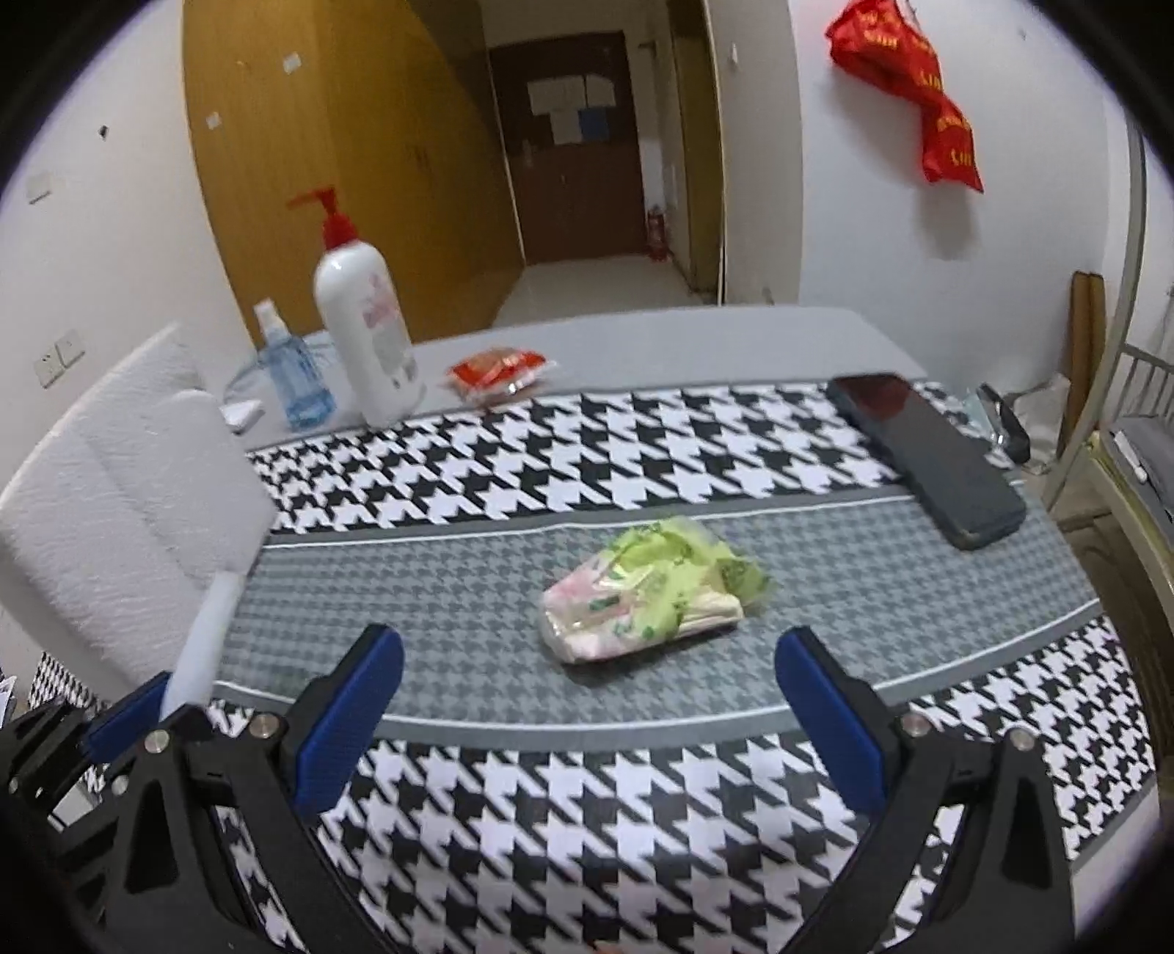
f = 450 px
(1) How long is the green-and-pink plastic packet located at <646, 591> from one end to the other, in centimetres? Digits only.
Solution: 8.4
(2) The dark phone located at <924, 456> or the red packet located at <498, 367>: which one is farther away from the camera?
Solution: red packet
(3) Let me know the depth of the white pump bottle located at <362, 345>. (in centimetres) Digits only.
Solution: 28.3
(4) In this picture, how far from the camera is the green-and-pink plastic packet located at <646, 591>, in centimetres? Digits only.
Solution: 16.2
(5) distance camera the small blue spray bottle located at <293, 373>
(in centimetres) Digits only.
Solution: 33.0
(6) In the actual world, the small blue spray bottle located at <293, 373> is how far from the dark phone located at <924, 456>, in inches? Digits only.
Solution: 19.3
